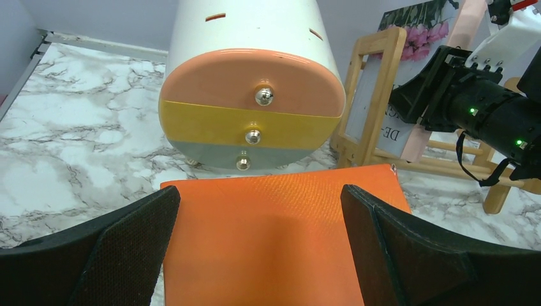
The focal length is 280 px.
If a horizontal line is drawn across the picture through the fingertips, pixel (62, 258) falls below it.
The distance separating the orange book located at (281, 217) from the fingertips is 3.6 cm.
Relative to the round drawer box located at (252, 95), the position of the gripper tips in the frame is lower.
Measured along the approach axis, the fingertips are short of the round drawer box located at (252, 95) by 16.7 cm.
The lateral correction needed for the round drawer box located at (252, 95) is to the left.
